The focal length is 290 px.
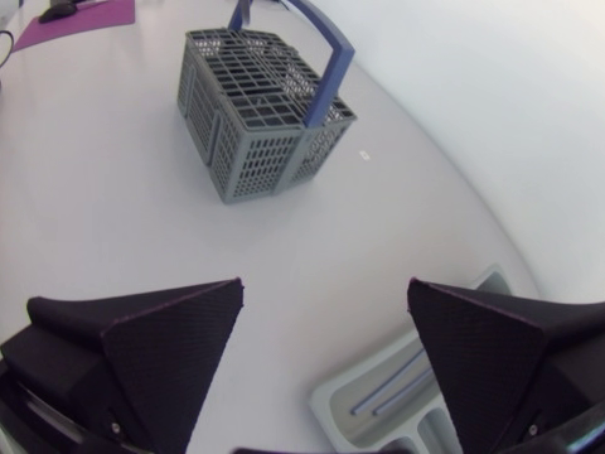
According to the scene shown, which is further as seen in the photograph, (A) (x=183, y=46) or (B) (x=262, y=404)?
(A) (x=183, y=46)

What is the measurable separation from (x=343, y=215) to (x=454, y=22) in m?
0.546

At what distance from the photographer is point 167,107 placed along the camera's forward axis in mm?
374

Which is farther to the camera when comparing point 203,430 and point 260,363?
point 260,363

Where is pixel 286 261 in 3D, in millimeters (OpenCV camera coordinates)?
(-18, 39, 325)

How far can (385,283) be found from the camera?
359 millimetres

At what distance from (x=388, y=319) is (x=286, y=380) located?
15.0 cm

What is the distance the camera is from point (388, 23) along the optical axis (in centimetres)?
59.5

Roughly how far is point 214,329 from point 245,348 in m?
0.197

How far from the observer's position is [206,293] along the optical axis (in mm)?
79

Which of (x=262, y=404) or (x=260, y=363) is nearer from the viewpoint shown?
(x=262, y=404)

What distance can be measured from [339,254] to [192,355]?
29.8 cm

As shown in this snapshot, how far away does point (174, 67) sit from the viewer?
43.0 centimetres

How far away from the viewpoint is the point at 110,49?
39.6 cm

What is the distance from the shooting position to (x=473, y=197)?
0.572 meters

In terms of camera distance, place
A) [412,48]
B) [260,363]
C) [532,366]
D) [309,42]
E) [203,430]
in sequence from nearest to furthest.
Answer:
[532,366] → [203,430] → [260,363] → [412,48] → [309,42]

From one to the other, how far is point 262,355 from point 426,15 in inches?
30.12

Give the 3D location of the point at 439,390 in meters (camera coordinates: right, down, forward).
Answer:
(0.149, 0.188, 0.260)

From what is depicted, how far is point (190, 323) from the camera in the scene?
0.069 metres

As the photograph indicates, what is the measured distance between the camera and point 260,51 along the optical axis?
32.1 centimetres

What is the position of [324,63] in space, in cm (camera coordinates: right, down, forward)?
(4.8, -40.9, 63.5)

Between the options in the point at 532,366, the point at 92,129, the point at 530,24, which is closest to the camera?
the point at 532,366

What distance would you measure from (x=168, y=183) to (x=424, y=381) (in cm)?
39.6
